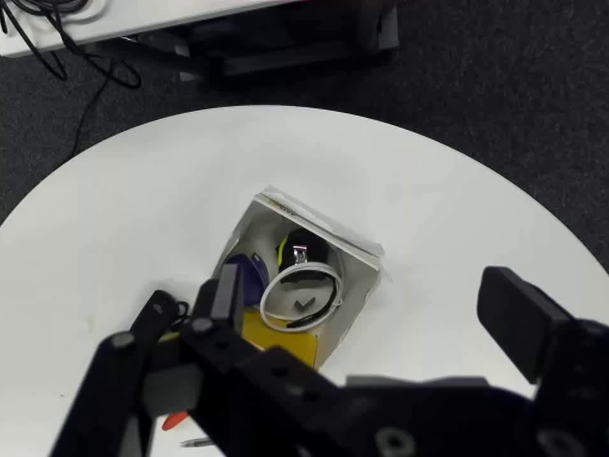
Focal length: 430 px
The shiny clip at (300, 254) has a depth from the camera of 0.589 meters.
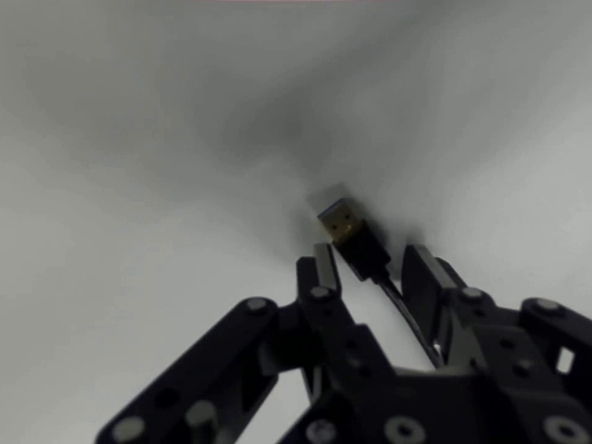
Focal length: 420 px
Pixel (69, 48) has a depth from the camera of 0.135 meters.
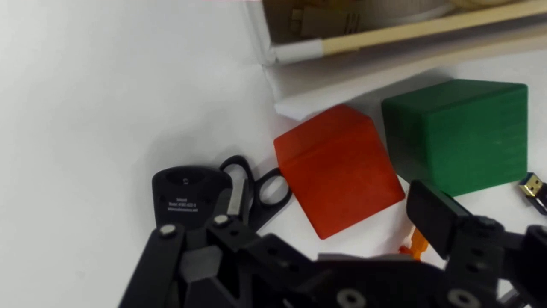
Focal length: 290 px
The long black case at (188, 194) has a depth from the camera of 0.169 meters.
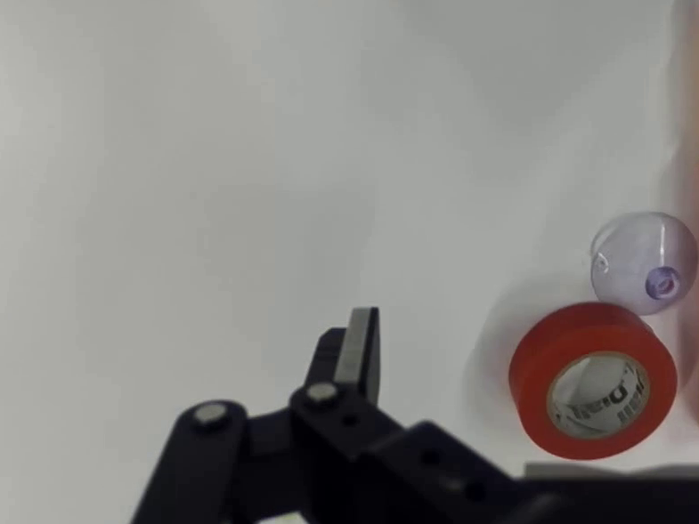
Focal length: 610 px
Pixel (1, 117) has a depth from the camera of 0.222 meters.
